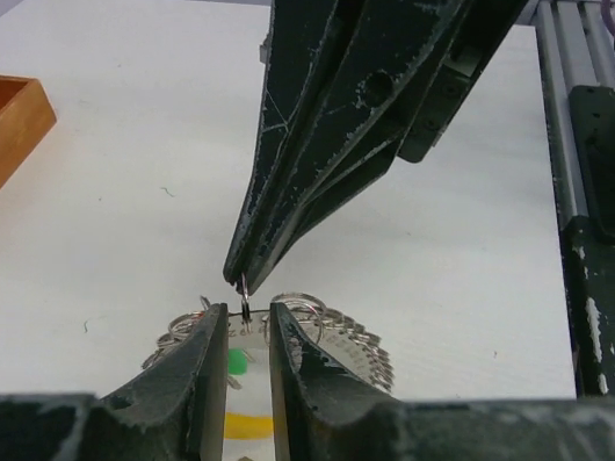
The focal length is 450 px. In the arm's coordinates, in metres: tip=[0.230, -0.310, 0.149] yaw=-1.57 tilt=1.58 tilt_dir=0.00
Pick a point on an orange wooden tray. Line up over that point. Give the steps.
Orange wooden tray: pixel (6, 112)
Spot straight below the gripper: (275, 444)
Error right in the picture ≈ -0.220 m
Error up in the picture ≈ 0.269 m
Picture right, in the arm's axes = (cos(yaw), sin(yaw)) = (cos(-1.57), sin(-1.57)) = (0.001, -1.000)
Picture up, in the arm's axes = (-sin(yaw), cos(yaw)) = (1.000, 0.001)
Move = error right · picture right + error up · picture up = -0.220 · (0.001, -1.000) + 0.269 · (1.000, 0.001) = (0.269, 0.220) m
Goal = tip + move = (0.230, -0.310) + (0.269, 0.220) = (0.499, -0.090) m
Length of the move = √(0.269² + 0.220²) = 0.348 m
Lined up to begin with (within 0.02 m)? 0.348 ≥ 0.02, so no
